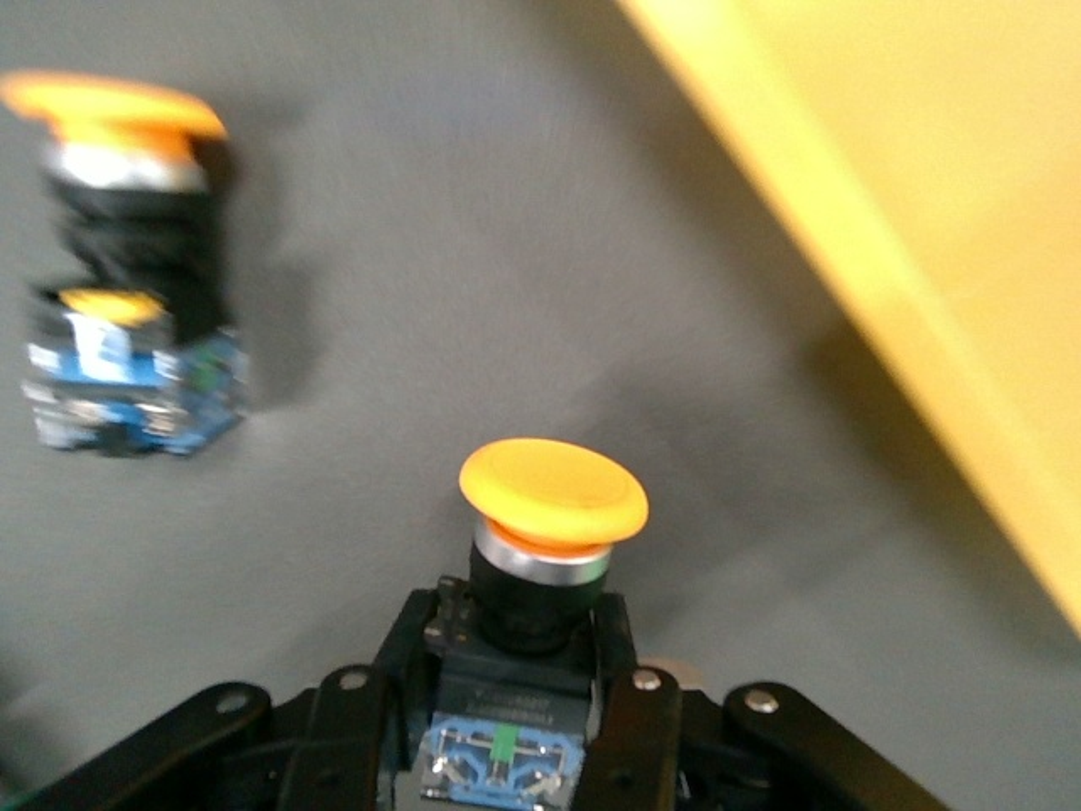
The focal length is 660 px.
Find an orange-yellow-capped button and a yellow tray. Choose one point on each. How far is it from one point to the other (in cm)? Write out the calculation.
Orange-yellow-capped button: pixel (558, 494), depth: about 13.3 cm
Yellow tray: pixel (906, 134), depth: about 15.9 cm
Difference in the image plane: about 12.0 cm
Depth difference = 15.9 - 13.3 = 2.6 cm
Straight-line distance = sqrt(difference in the image plane^2 + depth difference^2) = sqrt(12.0^2 + 2.6^2) = 12.3 cm
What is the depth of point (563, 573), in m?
0.129
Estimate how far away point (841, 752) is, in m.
0.095
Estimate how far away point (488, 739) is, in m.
0.139
